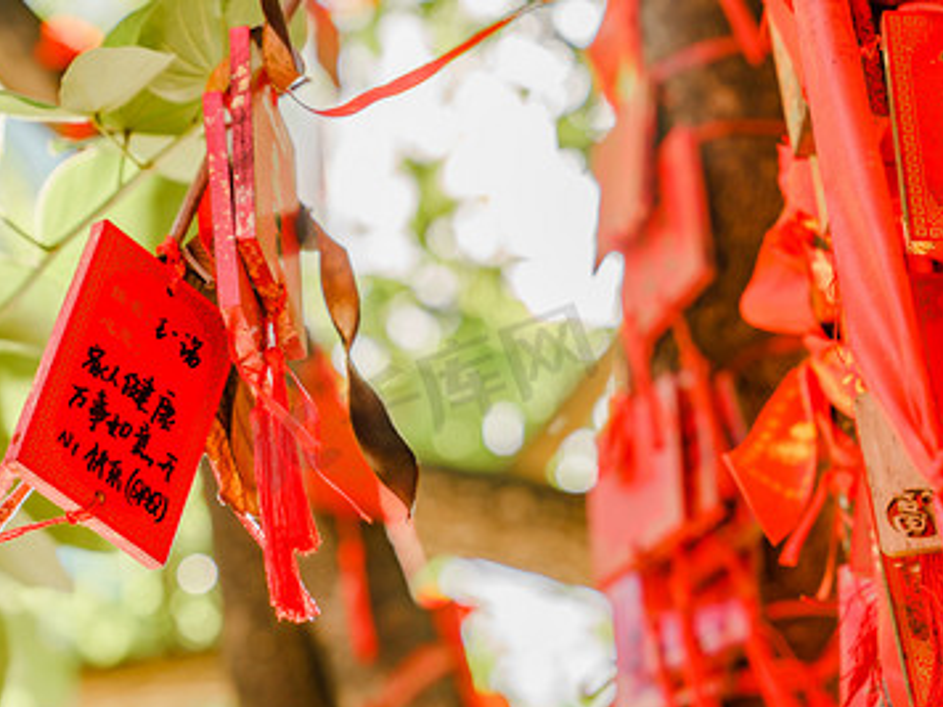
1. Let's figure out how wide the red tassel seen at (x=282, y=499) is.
14 millimeters
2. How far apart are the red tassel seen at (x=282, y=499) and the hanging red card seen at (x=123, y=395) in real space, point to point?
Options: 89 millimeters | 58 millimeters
58 millimeters
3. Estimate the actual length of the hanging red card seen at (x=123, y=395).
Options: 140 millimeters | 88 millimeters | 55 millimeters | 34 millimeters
88 millimeters
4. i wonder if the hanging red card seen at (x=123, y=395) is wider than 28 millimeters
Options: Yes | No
Yes
